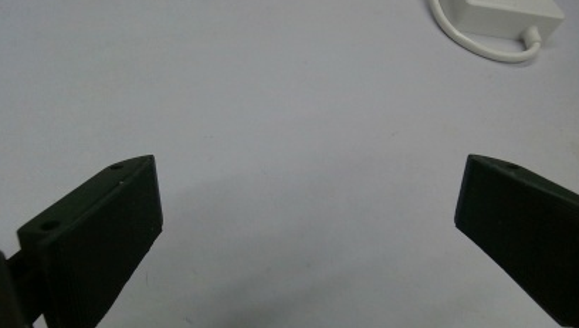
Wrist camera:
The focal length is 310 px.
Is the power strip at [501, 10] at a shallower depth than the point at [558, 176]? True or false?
False
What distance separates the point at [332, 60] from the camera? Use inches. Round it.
9 inches
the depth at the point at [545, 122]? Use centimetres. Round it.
21 centimetres
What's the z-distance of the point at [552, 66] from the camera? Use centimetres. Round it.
26 centimetres
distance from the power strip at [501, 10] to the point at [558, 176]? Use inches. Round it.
6 inches
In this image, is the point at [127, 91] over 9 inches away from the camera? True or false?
False
